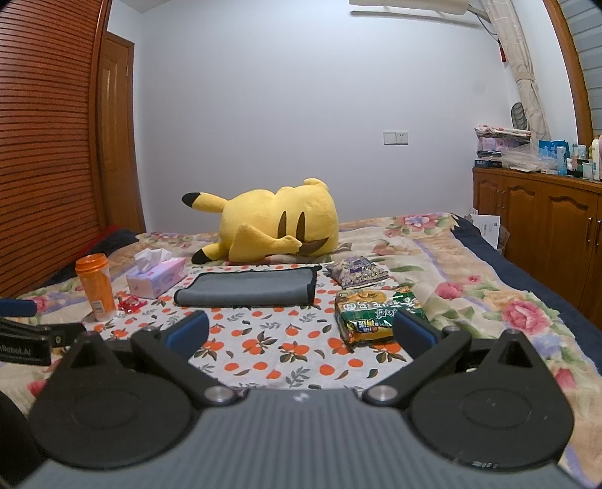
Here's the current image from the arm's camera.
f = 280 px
* **viewer distance to pixel (534, 167):** 40.3 inches
* **distance between pixel (258, 233) and pixel (534, 167):** 55.3 inches
* **pixel (438, 58) observed depth:** 59.8 inches
* **Distance (pixel (488, 361), pixel (186, 226)):** 88.9 inches
* **pixel (186, 226) depth value:** 82.1 inches
* **pixel (258, 233) z distance from camera:** 30.9 inches
* **range to pixel (334, 456):** 1.5 inches
